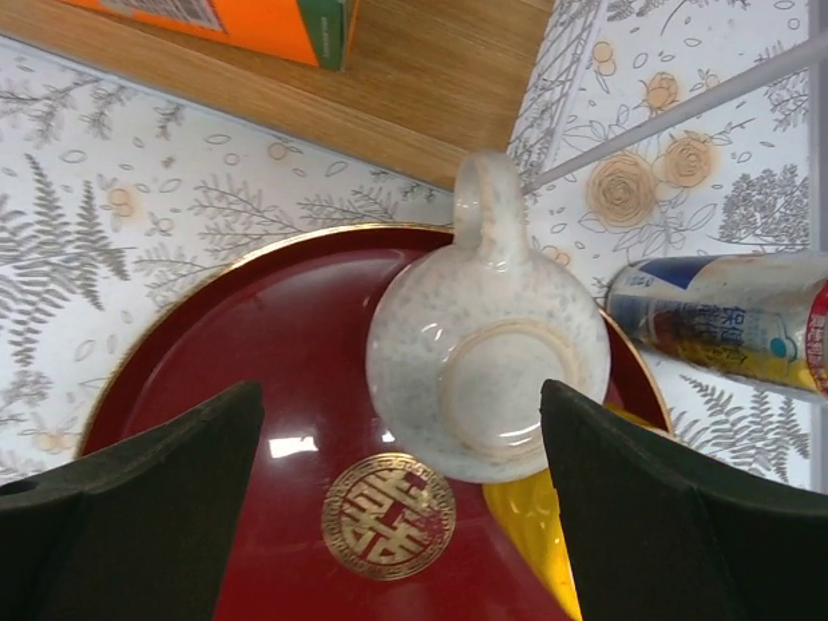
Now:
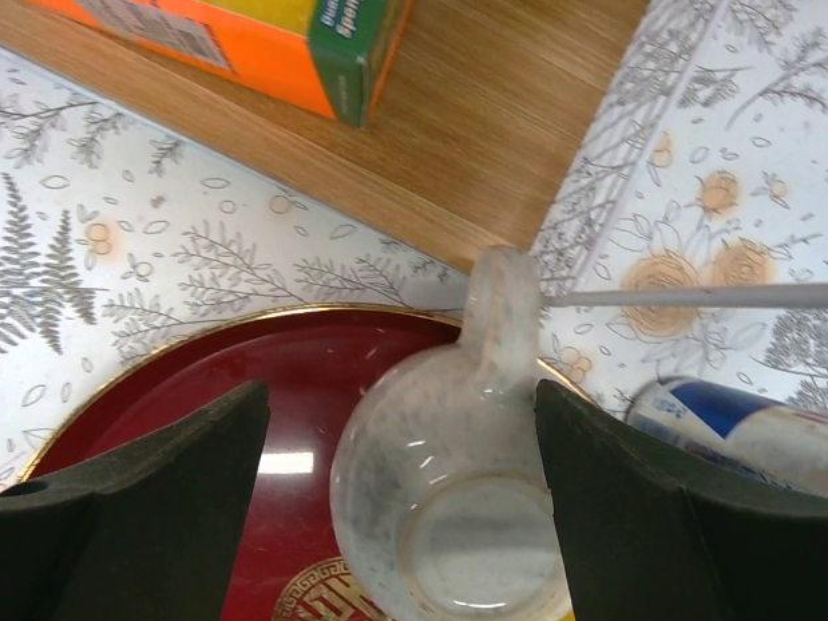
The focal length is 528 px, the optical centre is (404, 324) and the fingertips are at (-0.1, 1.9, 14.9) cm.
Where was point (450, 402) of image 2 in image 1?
[461, 276]
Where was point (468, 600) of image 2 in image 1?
[502, 432]
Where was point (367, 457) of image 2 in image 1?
[399, 333]
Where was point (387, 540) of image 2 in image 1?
[427, 396]
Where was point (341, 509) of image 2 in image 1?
[382, 384]
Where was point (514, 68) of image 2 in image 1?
[468, 1]
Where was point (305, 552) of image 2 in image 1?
[344, 455]
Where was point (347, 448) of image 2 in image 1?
[379, 333]
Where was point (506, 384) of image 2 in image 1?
[505, 254]
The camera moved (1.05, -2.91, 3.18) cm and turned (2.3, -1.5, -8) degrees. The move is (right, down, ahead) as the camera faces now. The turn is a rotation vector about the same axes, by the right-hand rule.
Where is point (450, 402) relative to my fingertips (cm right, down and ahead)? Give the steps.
Match in image 1: (461, 276)
Lens distortion: small
Without the rotation = (461, 276) rotated by (-2.3, 1.5, 8) degrees = (479, 306)
Disparity in y = 306 − 402 = -96 px
Pixels from centre = 306 − 324 = -18 px
Depth = (focal length × move down − pixels from centre × move ahead) ÷ disparity = (528 × (-2.91) − (-18) × 3.18) ÷ (-96) = (-1536.48 − (-57.24)) ÷ (-96) = -1479.24 ÷ (-96) = 15.4 cm
Right of the camera = (x − centre x) × depth ÷ focal length = (450 − 404) × 15.4 ÷ 528 = 1.3 cm
Down from the camera = (y − centre y) × depth ÷ focal length = (402 − 324) × 15.4 ÷ 528 = 2.3 cm
From the fingertips = (right, down, depth) − fingertips = (1.3, 2.3, 15.4) − (-0.1, 1.9, 14.9) = (1.4, 0.4, 0.5) cm
Between the fingers? yes
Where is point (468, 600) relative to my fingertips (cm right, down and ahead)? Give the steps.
Match in image 1: (502, 432)
Lens distortion: small
Without the rotation = (502, 432) rotated by (-2.3, 1.5, 8) degrees = (500, 469)
Disparity in y = 469 − 600 = -131 px
Pixels from centre = 469 − 324 = 145 px
Depth = (focal length × move down − pixels from centre × move ahead) ÷ disparity = (528 × (-2.91) − 145 × 3.18) ÷ (-131) = (-1536.48 − 461.1) ÷ (-131) = -1997.58 ÷ (-131) = 15.2 cm
Right of the camera = (x − centre x) × depth ÷ focal length = (468 − 404) × 15.2 ÷ 528 = 1.8 cm
Down from the camera = (y − centre y) × depth ÷ focal length = (600 − 324) × 15.2 ÷ 528 = 7.9 cm
From the fingertips = (right, down, depth) − fingertips = (1.8, 7.9, 15.2) − (-0.1, 1.9, 14.9) = (1.9, 6.0, 0.3) cm
Between the fingers? no
